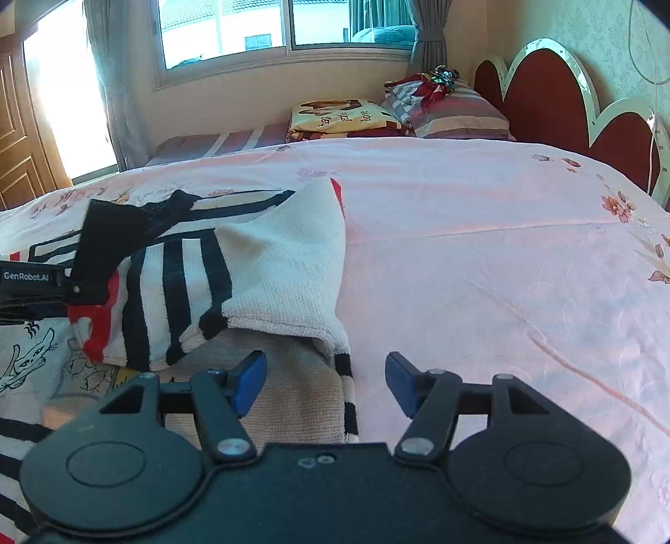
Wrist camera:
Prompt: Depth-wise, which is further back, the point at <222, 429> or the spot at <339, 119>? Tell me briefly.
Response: Farther: the spot at <339, 119>

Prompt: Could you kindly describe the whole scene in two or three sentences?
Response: This is a bright bedroom with a bed covered in a pale pink floral sheet, a curtained window behind it and a dark red headboard with a pale border on the right. A black and white striped garment with red trim lies on the left side of the bed, where a black gripper is touching it. Another black gripper with blue-tipped fingers fills the bottom of the view, and pillows rest at the far side of the bed.

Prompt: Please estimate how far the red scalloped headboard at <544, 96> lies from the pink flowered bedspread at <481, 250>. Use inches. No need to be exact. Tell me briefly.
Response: 53in or so.

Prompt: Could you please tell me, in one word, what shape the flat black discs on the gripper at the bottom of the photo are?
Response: Round

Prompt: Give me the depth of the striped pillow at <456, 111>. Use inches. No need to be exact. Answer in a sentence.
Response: I'd estimate 41in.

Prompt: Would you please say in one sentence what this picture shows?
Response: A black robotic gripper is in front of a striped knitted garment lying on a bed, with another black gripper holding the fabric from the left.

